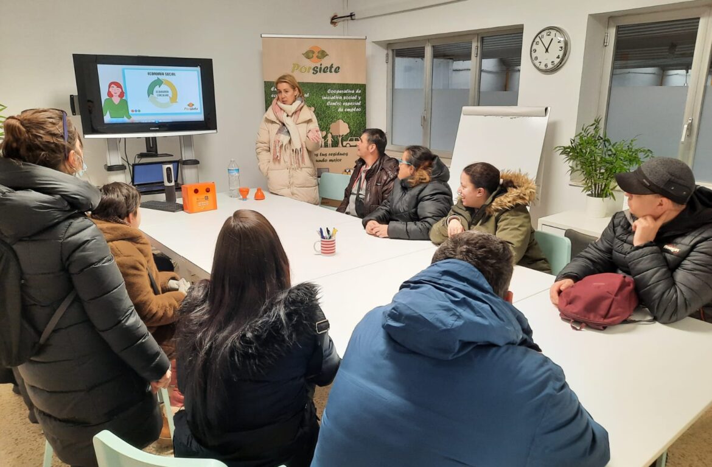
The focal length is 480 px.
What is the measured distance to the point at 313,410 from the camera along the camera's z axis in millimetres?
1453

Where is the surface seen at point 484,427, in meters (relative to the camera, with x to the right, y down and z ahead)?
(0.24, 0.37, 0.92)

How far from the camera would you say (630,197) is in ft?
5.89

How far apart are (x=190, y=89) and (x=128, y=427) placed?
11.6 ft

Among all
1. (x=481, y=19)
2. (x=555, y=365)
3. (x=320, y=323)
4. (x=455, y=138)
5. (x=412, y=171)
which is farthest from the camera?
(x=455, y=138)

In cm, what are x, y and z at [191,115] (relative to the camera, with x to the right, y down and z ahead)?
(-151, -108, 445)

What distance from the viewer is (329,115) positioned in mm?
5352

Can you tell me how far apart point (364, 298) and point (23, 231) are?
1.16 meters

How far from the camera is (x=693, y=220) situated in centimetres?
171

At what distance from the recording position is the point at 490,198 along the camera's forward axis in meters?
2.41

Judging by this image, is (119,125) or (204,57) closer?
(119,125)

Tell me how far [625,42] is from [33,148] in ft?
13.5

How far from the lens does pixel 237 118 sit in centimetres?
528

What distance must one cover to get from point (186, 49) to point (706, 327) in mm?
4804

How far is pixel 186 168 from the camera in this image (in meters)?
4.34

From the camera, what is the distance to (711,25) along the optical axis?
331cm

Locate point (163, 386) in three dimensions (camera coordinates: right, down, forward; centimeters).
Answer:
(-65, 51, 163)

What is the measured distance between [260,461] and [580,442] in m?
0.78

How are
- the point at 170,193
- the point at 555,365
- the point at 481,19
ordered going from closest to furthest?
1. the point at 555,365
2. the point at 170,193
3. the point at 481,19

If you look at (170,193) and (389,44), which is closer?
(170,193)

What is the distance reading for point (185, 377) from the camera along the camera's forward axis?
1280 mm

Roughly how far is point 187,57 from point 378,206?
8.62 feet

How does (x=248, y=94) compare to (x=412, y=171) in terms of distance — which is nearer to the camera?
(x=412, y=171)
